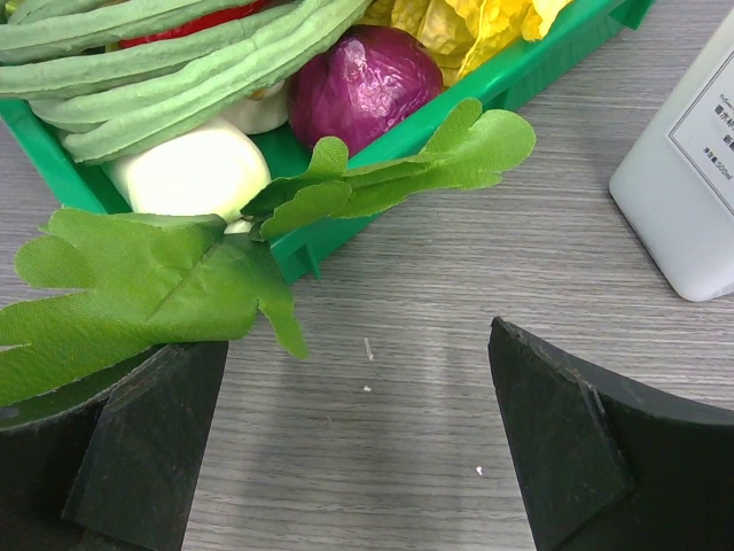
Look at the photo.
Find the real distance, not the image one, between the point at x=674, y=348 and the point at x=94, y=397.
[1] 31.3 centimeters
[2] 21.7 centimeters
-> [2] 21.7 centimeters
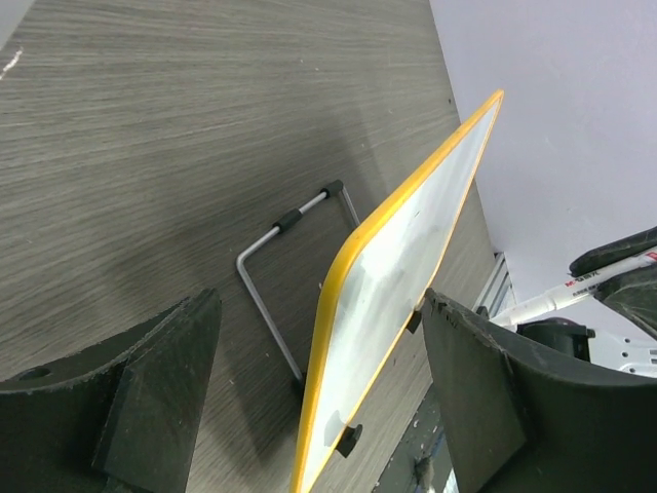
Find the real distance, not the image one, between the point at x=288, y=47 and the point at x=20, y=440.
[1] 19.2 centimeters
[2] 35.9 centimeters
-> [2] 35.9 centimeters
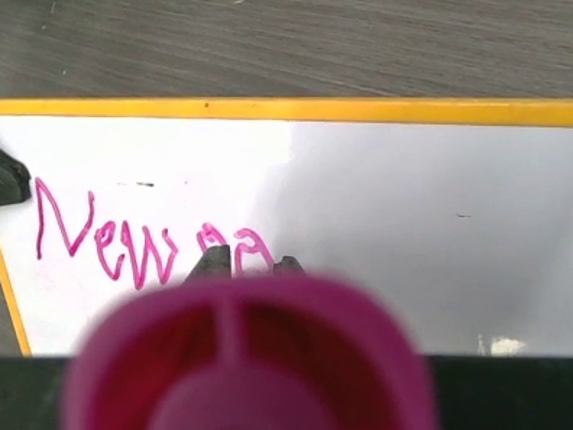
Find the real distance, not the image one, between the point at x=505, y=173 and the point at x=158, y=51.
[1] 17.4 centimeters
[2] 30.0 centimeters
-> [2] 30.0 centimeters
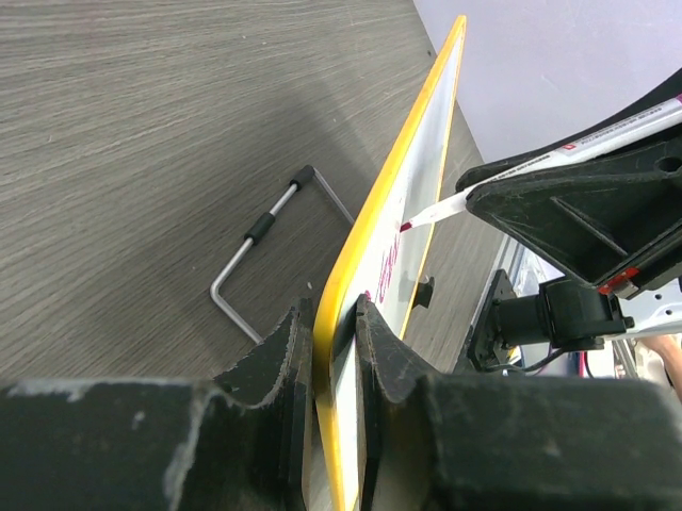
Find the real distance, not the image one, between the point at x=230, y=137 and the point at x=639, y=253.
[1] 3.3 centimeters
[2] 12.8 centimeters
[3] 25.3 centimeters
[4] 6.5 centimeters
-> [3] 25.3 centimeters
